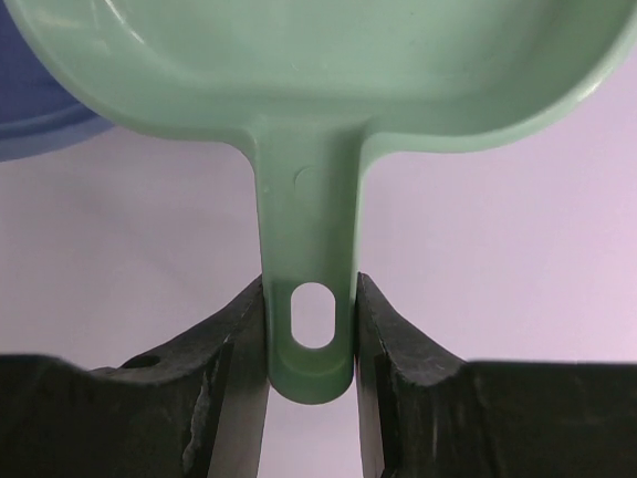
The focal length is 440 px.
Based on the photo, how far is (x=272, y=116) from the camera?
99 mm

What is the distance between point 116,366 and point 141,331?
0.128 feet

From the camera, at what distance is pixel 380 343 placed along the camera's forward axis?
87mm

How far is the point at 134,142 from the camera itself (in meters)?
0.31

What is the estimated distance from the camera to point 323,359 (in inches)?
4.99

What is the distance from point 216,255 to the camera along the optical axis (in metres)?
0.29

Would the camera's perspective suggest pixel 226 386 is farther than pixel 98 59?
No

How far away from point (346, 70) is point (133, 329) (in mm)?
281

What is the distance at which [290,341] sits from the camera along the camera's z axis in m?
0.13

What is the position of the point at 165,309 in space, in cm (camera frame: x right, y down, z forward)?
(-10.9, 5.0, 31.4)

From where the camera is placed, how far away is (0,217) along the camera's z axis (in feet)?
1.17

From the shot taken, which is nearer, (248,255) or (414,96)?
(414,96)

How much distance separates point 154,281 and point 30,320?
0.13 meters

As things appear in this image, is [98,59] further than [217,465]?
Yes

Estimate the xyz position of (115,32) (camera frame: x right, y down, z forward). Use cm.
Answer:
(-5.2, -5.2, 10.9)

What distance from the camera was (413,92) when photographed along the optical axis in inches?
4.31

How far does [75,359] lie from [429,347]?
1.138ft

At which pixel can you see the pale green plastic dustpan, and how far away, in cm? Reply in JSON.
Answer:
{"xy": [321, 64], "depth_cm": 11.0}
